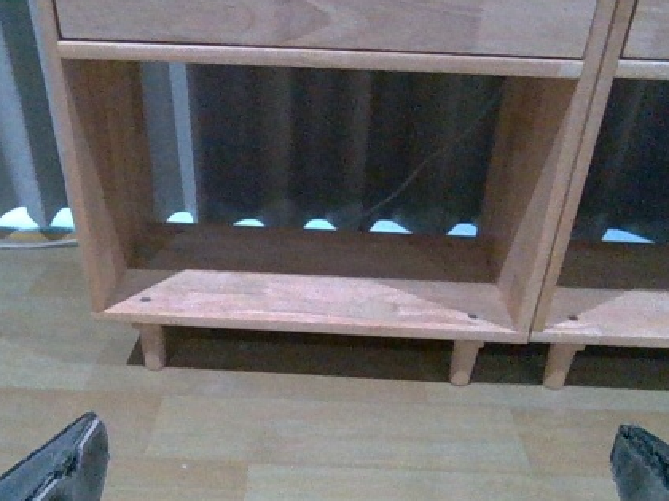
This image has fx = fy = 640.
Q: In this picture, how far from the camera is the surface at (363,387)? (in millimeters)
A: It's 942 mm away.
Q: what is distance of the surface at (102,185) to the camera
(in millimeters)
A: Somewhere near 851 mm.
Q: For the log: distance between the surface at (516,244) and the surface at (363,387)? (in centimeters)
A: roughly 30.1 cm
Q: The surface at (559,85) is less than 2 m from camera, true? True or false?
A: True
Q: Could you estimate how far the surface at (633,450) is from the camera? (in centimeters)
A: I'd estimate 9.8 cm.
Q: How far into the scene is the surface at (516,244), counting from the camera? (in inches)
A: That's 35.4 in.
